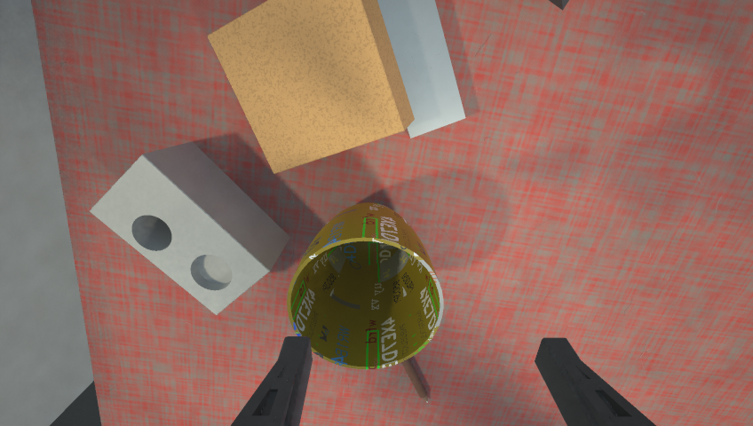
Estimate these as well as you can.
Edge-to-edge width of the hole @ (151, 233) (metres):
0.025
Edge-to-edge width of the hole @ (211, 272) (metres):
0.027
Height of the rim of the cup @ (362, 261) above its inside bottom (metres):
0.094
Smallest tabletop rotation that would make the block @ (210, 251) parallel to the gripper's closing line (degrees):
49
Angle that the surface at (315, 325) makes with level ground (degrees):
88
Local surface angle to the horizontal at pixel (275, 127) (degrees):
16
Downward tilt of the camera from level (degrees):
70
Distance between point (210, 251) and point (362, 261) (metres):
0.112
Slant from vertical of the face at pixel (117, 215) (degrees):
90
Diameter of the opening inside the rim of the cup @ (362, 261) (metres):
0.078
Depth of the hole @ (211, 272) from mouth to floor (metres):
0.008
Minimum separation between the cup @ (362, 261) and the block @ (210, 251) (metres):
0.026
